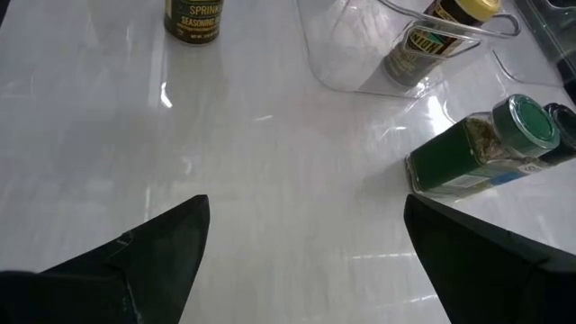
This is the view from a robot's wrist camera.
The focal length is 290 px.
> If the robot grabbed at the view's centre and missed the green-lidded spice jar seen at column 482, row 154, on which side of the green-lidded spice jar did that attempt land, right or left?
left
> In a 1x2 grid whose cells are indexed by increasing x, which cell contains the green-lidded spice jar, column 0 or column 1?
column 1
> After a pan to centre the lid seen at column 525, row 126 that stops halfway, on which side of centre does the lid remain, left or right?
right
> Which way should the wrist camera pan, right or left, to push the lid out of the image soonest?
left
